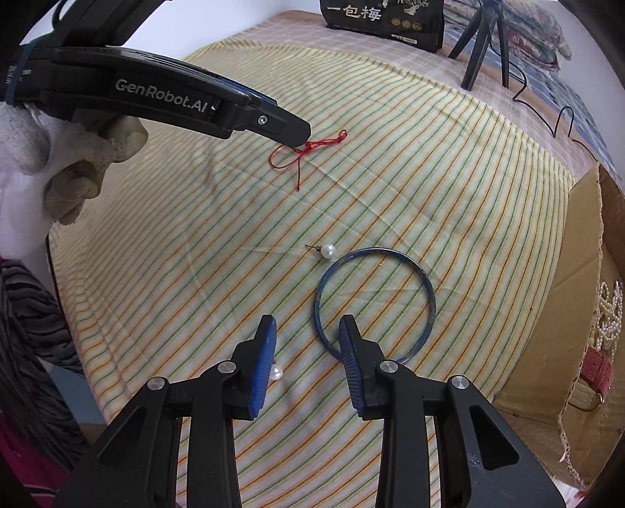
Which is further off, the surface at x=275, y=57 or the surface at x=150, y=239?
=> the surface at x=275, y=57
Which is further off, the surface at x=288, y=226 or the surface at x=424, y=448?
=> the surface at x=288, y=226
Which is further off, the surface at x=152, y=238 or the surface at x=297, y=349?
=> the surface at x=152, y=238
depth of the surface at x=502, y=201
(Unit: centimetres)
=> 13.9 cm
